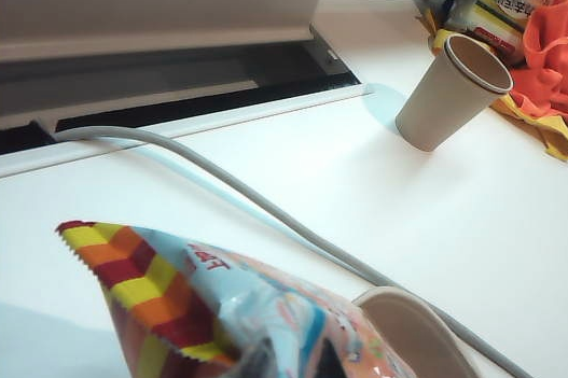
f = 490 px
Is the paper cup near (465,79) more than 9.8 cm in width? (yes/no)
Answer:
No.
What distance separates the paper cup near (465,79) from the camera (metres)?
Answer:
Around 0.425 m.
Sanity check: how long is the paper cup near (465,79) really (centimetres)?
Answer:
Around 11.6 cm.
